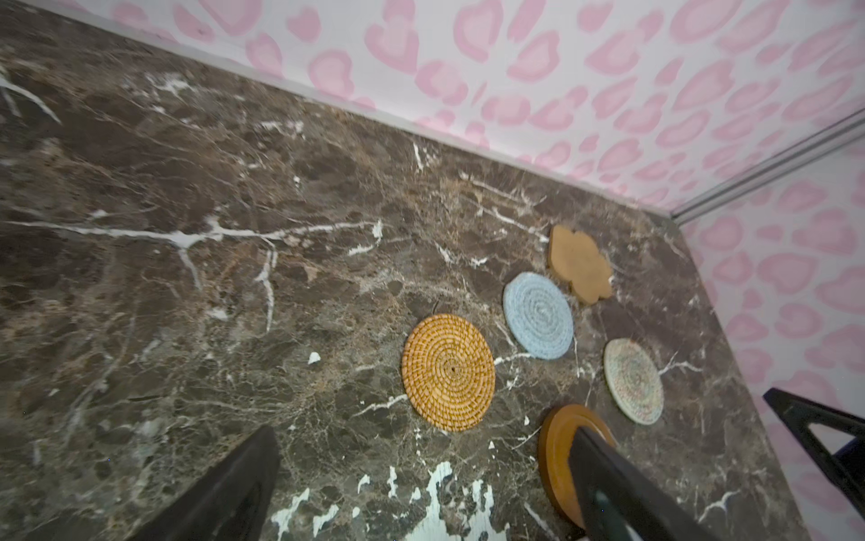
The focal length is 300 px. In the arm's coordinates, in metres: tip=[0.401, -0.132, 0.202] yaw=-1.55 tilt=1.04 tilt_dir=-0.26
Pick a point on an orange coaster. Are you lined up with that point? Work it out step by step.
Orange coaster: at (447, 373)
Spot straight below the gripper: (318, 449)
Error right in the image ≈ 0.113 m
Error up in the image ≈ 0.063 m
Image right, in the arm's axes = (cos(yaw), sin(yaw)) = (cos(-1.55), sin(-1.55)) = (0.021, -1.000)
Image up, in the arm's axes = (-sin(yaw), cos(yaw)) = (1.000, 0.021)
Move = error right × image right + error up × image up = 0.113 × (0.021, -1.000) + 0.063 × (1.000, 0.021) = (0.065, -0.112) m
Goal = tip + move = (0.401, -0.132) + (0.065, -0.112) = (0.466, -0.244) m
Length of the move = √(0.065² + (-0.112)²) = 0.129 m
Lined up (within 0.02 m)? 0.129 ≥ 0.02, so no
